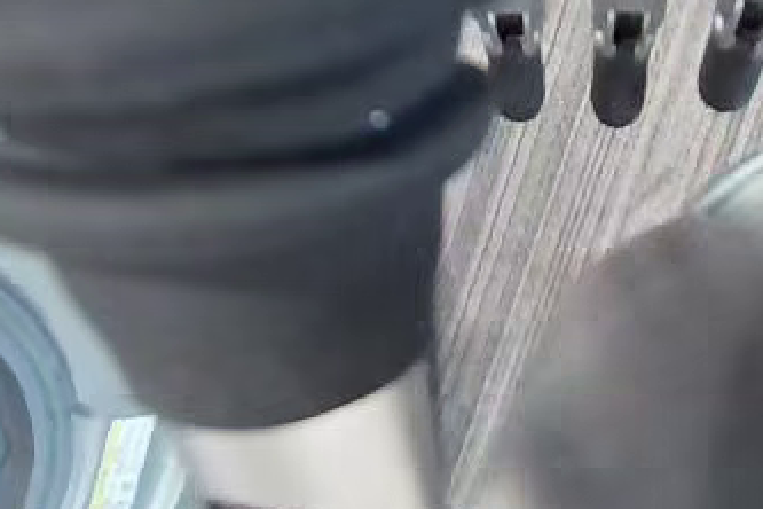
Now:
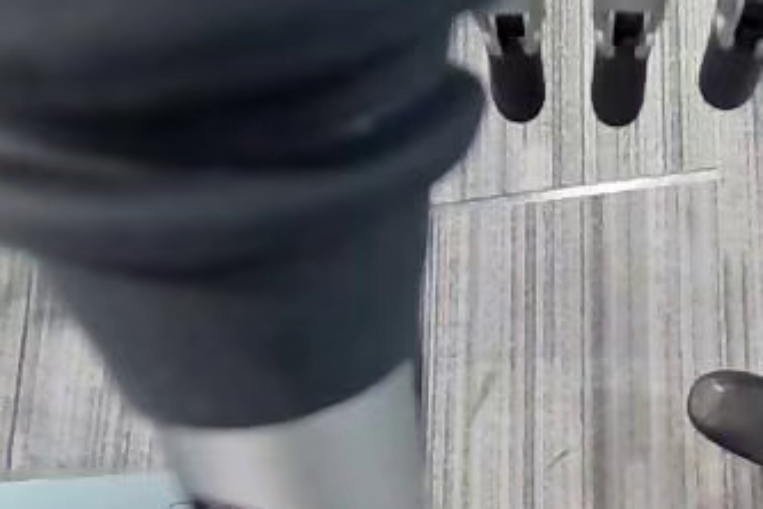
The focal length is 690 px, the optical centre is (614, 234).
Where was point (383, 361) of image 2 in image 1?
on the gripper
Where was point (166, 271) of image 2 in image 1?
on the gripper
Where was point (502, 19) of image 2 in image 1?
on the gripper
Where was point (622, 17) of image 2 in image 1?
on the gripper
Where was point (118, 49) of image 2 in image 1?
on the gripper
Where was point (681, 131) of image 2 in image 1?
out of view
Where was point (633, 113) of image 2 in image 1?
on the gripper
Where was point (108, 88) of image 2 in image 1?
on the gripper
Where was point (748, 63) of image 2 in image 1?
on the gripper
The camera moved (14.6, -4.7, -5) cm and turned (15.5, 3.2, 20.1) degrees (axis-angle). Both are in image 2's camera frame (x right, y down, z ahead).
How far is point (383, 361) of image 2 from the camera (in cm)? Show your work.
Same point in image 1: it moves with the camera, so can't triangulate
Depth ~ 6.1 cm
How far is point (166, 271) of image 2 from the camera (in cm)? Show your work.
Same point in image 1: it moves with the camera, so can't triangulate
Depth ~ 4.8 cm
